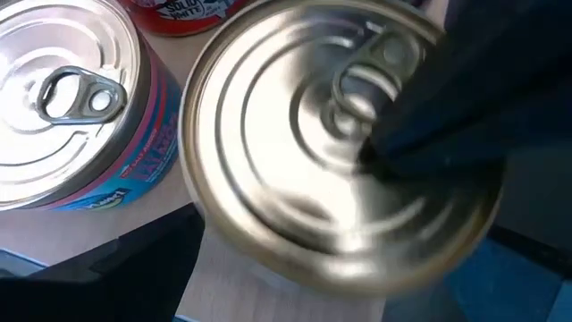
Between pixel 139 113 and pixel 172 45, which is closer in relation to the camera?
pixel 139 113

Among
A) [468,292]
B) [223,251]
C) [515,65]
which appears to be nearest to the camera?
[515,65]

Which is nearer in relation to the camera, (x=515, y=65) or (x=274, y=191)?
(x=515, y=65)

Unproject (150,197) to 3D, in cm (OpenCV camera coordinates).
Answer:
(-6.0, 1.5, 12.6)

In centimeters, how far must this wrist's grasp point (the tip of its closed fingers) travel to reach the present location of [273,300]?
3.7

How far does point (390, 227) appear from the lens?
0.269 feet

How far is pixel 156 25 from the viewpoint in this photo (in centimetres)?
13.4

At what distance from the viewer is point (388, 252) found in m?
0.080

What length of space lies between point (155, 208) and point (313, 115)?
8.0cm

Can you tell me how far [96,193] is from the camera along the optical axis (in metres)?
0.098

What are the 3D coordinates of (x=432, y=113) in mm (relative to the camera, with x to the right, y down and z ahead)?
(36, -13, 72)

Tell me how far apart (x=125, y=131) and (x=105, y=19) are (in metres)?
0.035

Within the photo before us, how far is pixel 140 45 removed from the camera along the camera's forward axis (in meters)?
0.089

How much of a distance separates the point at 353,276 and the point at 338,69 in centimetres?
6.4

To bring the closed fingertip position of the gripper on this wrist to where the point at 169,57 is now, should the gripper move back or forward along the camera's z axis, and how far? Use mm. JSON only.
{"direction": "forward", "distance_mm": 31}

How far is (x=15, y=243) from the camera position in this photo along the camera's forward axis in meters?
0.127

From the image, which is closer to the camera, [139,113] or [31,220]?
[139,113]

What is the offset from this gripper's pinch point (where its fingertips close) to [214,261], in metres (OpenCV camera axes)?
(-0.040, 0.020, 0.007)

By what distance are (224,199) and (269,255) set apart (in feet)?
0.069

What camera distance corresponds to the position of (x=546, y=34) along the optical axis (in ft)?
0.187

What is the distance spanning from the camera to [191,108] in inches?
3.78

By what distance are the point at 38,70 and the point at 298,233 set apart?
96mm

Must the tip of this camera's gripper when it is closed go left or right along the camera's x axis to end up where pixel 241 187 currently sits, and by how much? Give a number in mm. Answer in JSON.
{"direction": "left", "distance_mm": 24}

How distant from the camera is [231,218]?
0.280 ft

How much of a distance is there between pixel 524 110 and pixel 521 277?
0.039m

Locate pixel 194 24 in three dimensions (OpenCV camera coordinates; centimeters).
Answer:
(-4.4, -6.5, 13.5)

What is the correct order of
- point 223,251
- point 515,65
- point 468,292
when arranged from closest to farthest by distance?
point 515,65
point 468,292
point 223,251
